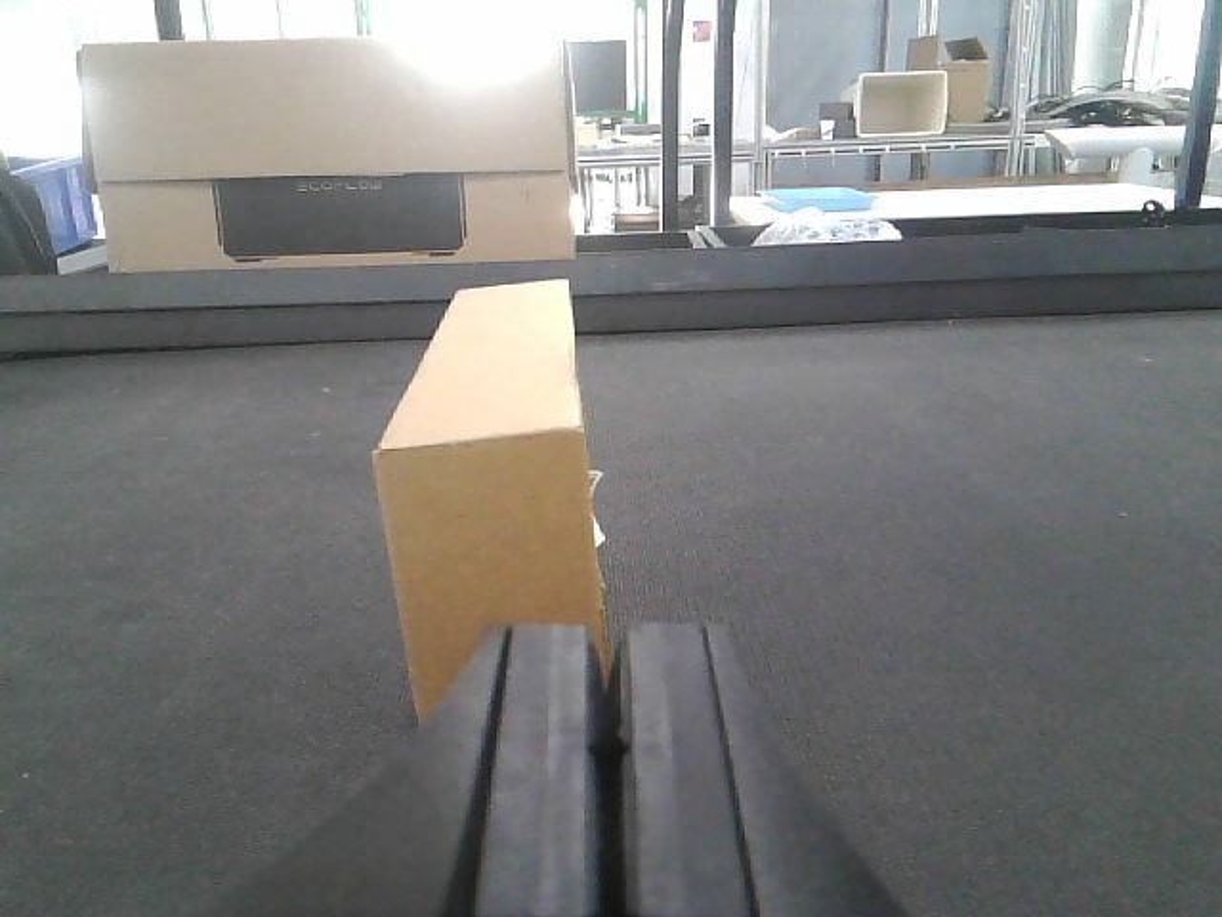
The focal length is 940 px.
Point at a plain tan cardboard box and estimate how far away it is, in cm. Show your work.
Position in the image: (493, 488)
Endpoints: (380, 510), (591, 486)
Size in pixels = √((591 - 380)² + (510 - 486)²) = 212 px
True size ≈ 5.5 cm
Depth = focal length × true size / size in pixels = 940 × 5.5 / 212 = 24.4 cm
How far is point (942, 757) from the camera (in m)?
0.343
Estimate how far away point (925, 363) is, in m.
0.824
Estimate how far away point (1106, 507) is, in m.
0.537
